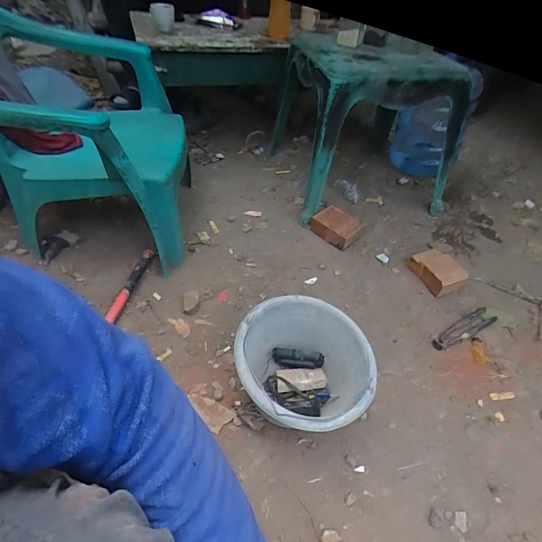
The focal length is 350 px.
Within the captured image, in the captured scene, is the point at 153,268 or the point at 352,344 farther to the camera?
the point at 153,268

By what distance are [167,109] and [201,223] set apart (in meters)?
0.338

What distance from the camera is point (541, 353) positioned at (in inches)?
32.47

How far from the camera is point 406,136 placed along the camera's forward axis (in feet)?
4.136

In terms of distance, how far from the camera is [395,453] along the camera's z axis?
2.178 ft

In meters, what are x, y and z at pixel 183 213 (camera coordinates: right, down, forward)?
(-0.273, -0.178, 1.085)

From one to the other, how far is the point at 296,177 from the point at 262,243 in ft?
1.145

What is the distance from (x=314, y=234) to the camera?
1065mm

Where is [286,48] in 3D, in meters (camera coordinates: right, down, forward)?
(0.046, -0.655, 1.023)

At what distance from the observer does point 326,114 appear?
87.8 cm

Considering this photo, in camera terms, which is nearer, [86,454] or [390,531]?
[86,454]

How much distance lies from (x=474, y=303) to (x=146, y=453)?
91.8 centimetres

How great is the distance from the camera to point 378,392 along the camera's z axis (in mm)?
737

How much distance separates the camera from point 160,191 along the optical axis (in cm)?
76.9

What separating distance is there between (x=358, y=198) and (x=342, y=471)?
835mm

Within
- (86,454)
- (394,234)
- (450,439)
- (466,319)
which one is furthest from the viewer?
(394,234)

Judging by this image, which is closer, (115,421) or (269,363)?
(115,421)

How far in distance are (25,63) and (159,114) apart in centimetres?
109.0

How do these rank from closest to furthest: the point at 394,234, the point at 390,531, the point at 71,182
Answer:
the point at 390,531 < the point at 71,182 < the point at 394,234

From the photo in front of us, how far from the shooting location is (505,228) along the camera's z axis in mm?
1116

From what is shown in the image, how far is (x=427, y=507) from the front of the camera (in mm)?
604

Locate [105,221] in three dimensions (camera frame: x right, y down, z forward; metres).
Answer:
(-0.506, -0.152, 1.066)

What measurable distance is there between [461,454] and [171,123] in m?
1.058
